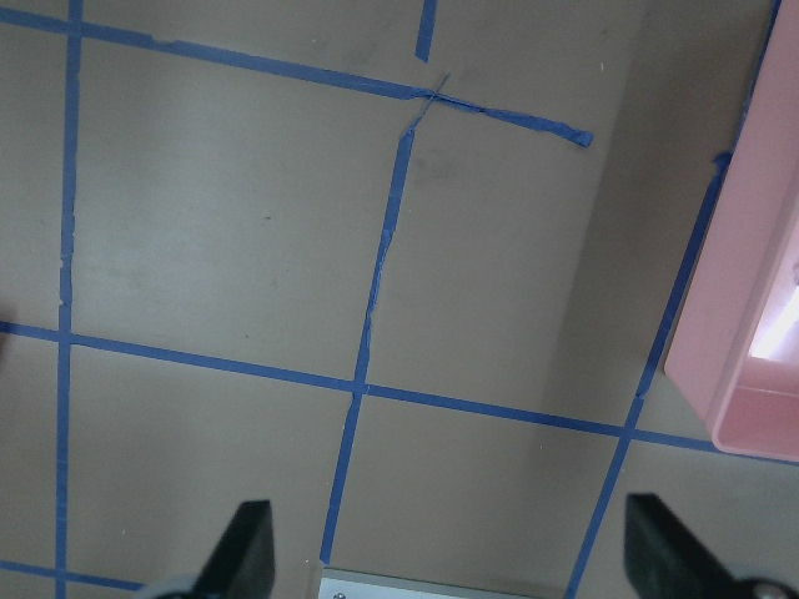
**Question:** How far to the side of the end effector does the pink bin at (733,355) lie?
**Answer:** right: 204 millimeters

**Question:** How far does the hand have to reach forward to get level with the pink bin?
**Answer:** about 224 millimeters

